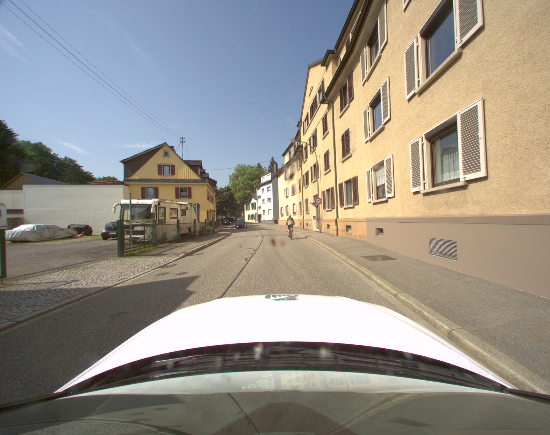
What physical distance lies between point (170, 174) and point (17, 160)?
121 feet

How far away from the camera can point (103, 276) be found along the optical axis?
21.4 ft

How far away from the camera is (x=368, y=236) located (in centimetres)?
986

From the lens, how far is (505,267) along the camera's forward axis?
367cm

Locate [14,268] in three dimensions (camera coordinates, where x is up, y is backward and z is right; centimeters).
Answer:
(-181, -731, -937)

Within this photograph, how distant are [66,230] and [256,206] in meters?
42.4

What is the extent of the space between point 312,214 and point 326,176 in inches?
220

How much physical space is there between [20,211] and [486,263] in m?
33.4

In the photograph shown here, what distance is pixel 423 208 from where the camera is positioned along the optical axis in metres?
5.92

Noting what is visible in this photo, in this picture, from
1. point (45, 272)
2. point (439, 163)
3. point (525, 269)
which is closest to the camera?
point (525, 269)

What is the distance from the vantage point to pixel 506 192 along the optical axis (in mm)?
3673

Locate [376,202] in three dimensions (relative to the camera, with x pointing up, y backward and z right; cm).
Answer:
(60, -904, 430)

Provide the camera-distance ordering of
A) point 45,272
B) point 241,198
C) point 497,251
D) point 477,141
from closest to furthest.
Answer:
point 497,251
point 477,141
point 45,272
point 241,198

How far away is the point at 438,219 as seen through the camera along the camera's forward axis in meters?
5.23

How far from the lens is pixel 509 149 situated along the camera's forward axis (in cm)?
358

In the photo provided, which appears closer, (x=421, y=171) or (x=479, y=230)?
(x=479, y=230)

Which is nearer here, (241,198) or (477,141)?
(477,141)

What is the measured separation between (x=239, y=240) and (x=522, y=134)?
14346 mm

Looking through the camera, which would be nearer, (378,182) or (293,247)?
(378,182)

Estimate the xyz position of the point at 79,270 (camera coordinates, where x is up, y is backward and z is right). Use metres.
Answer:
(-1.87, -7.17, -6.94)

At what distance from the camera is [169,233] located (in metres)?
15.6

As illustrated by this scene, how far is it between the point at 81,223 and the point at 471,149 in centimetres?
2932

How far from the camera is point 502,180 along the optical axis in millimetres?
3728
